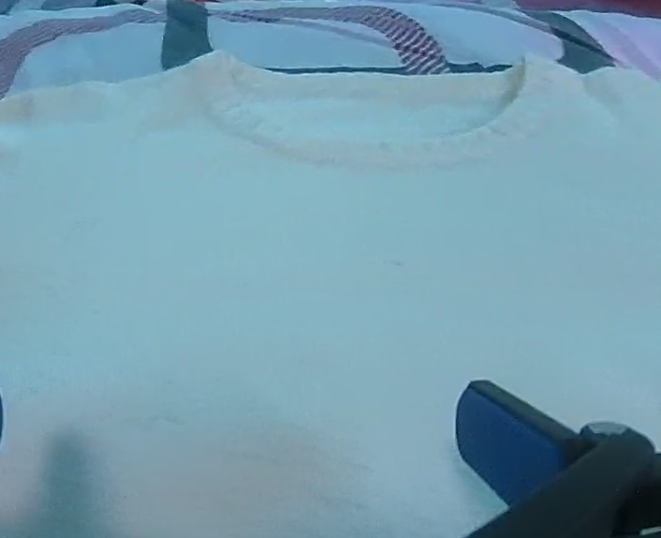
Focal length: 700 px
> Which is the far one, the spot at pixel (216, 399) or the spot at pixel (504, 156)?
the spot at pixel (504, 156)
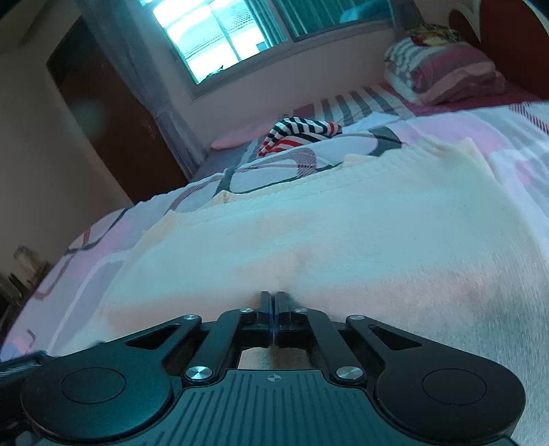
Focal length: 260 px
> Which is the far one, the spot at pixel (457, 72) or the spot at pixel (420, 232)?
the spot at pixel (457, 72)
